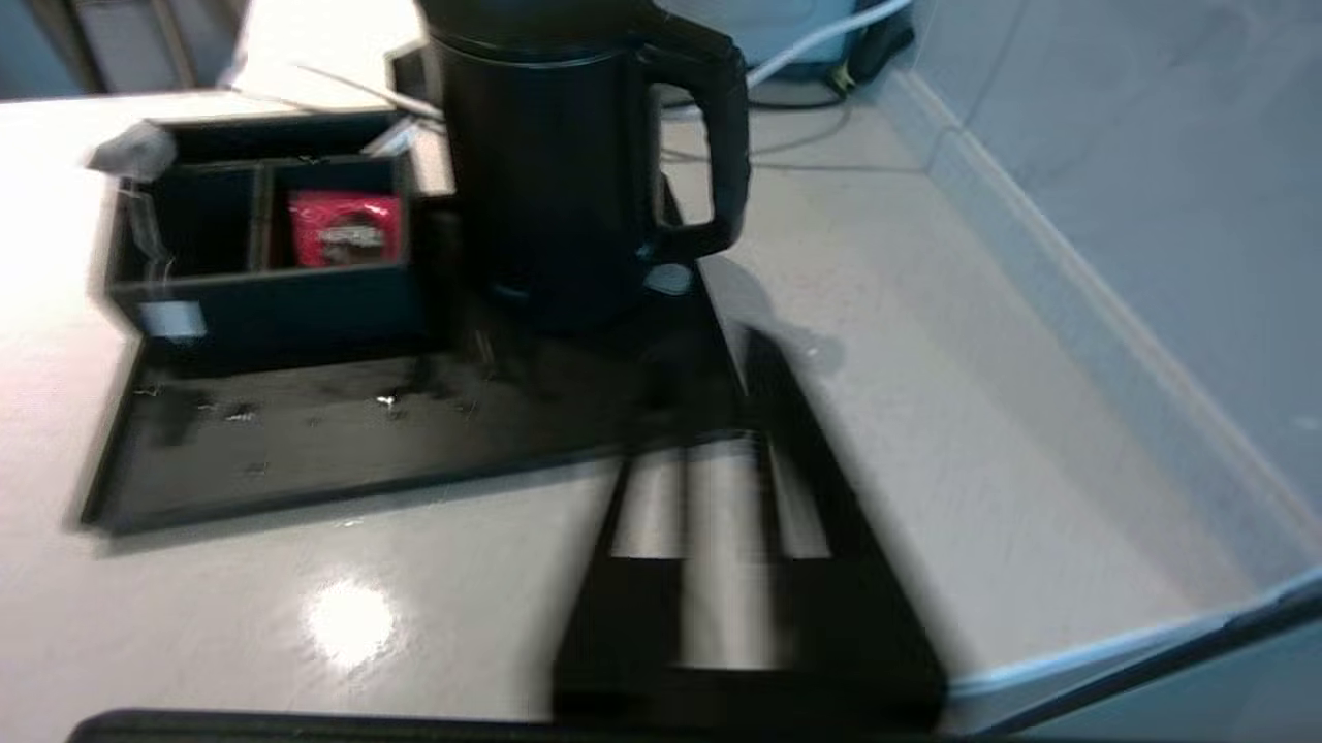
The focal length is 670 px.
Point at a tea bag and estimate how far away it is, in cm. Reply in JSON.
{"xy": [129, 156], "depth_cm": 37.9}
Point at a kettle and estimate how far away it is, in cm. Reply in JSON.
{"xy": [547, 174], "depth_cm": 34.4}
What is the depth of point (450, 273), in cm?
44.9
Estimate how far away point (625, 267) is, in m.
0.407
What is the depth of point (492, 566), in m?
0.341
